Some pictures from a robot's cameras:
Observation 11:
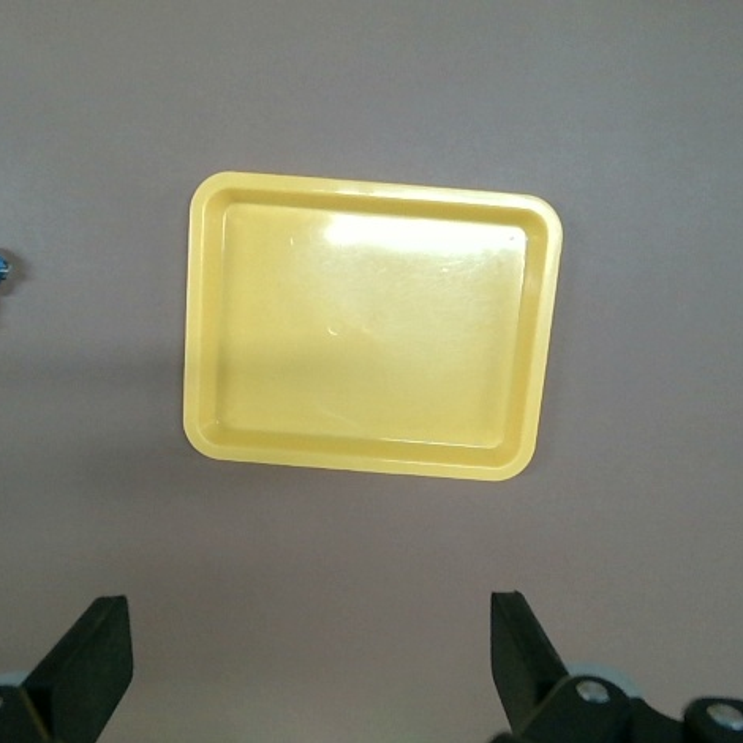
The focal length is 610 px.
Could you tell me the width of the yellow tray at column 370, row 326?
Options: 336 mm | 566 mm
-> 336 mm
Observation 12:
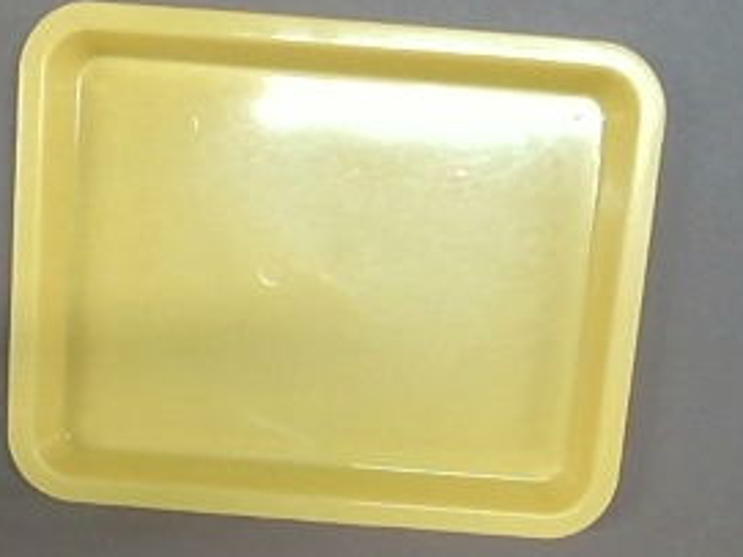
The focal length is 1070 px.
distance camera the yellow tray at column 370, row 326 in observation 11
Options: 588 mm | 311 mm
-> 588 mm
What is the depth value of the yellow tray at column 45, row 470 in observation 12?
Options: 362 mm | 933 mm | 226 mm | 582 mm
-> 582 mm
